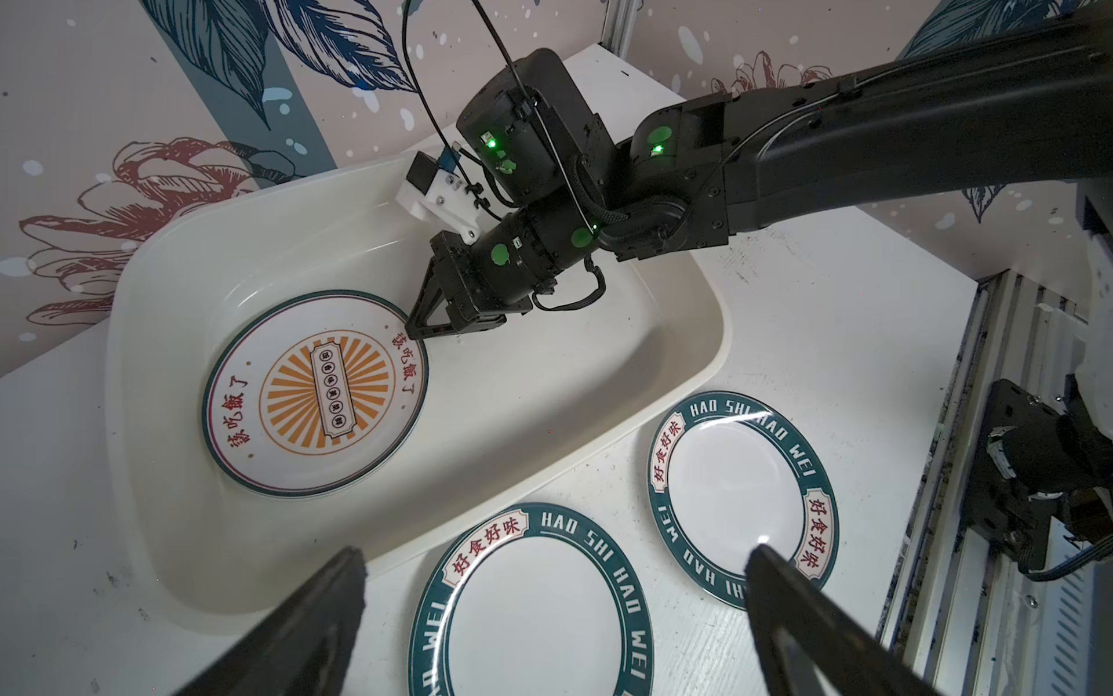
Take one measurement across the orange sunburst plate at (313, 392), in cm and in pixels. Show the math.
Physical size ~ 17.5 cm
Edges: (262, 314), (365, 474)
Size in the image = sqrt((365 - 262)**2 + (474 - 314)**2) = 190 px
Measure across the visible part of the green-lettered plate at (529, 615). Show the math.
Physical size ~ 17.4 cm
Edges: (421, 599), (644, 599)
Size in the image = 644 - 421 = 223 px
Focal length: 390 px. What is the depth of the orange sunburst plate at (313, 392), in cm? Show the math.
Distance = focal length * physical size / size in the image = 390 * 17.5 / 190 = 35.9 cm
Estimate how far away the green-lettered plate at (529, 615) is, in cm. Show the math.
Distance = focal length * physical size / size in the image = 390 * 17.4 / 223 = 30.4 cm
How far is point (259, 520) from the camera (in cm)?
31.3
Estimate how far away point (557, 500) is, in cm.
35.2
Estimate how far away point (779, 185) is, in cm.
20.8
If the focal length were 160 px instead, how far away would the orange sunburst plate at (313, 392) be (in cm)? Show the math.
Distance = focal length * physical size / size in the image = 160 * 17.5 / 190 = 14.7 cm
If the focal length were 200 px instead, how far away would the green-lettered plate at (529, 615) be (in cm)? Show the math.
Distance = focal length * physical size / size in the image = 200 * 17.4 / 223 = 15.6 cm
